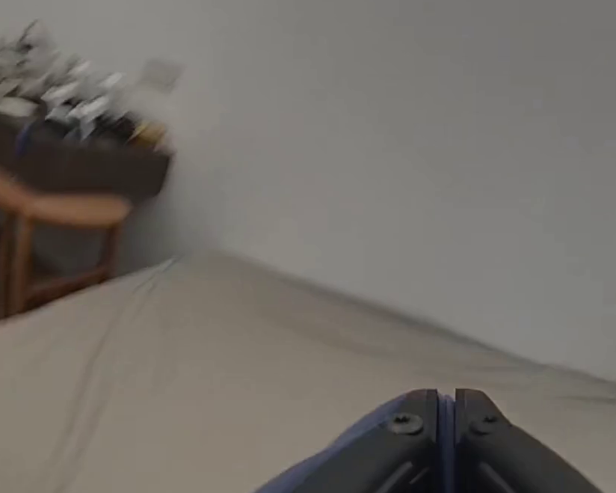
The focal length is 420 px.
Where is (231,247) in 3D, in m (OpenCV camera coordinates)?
(-0.273, 0.005, 1.515)

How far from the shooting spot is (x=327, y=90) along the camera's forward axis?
134.9cm

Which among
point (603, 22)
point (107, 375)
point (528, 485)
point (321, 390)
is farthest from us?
point (603, 22)

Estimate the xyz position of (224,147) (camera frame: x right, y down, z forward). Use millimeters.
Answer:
(-302, -334, 1471)

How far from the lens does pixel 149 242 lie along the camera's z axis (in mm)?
1609

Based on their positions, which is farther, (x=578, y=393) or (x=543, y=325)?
(x=543, y=325)

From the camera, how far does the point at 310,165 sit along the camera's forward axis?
1.399 m

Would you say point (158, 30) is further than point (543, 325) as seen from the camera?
Yes

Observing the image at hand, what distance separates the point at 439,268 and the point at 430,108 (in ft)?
1.724

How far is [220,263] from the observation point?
138.6 centimetres

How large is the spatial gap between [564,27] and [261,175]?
116.0cm

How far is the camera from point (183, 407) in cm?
68.2

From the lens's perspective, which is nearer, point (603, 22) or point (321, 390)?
point (321, 390)

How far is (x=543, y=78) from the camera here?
1.154 meters

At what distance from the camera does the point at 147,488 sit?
19.41 inches

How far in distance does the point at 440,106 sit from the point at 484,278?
58.6 centimetres

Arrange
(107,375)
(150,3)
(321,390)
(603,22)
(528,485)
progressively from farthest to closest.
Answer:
(150,3), (603,22), (321,390), (107,375), (528,485)

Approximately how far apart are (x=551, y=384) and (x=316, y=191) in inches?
38.76

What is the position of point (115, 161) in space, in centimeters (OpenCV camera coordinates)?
(-61.1, -24.0, 125.3)

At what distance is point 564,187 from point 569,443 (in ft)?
2.687

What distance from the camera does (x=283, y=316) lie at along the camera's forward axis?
116.4 centimetres

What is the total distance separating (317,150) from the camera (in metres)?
1.385

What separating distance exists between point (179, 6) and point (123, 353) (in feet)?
4.259
